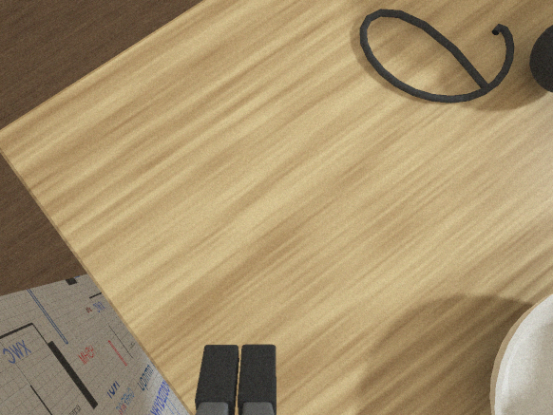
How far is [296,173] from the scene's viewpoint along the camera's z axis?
0.24 metres

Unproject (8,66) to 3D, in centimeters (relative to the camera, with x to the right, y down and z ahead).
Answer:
(-68.7, -36.2, 112.7)

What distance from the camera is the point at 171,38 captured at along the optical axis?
233 mm

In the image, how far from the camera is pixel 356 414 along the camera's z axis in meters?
0.23

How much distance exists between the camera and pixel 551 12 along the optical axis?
0.855 feet

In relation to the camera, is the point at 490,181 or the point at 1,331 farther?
the point at 1,331

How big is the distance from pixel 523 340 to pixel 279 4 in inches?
8.68

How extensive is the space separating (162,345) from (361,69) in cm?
17.8

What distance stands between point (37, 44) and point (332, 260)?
1200 millimetres

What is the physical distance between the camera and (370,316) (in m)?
0.23

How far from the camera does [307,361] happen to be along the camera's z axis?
0.752ft

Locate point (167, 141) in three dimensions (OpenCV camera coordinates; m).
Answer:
(-0.056, -0.034, 0.229)

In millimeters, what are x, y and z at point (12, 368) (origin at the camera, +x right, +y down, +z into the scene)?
(-325, 199, 545)

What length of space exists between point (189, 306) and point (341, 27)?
16.9 centimetres

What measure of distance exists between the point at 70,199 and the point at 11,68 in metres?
1.13

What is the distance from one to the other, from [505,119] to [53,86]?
45.64 inches

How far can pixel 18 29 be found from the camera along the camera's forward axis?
1137 mm

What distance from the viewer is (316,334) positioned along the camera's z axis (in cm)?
23.1

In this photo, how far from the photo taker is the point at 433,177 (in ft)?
0.80
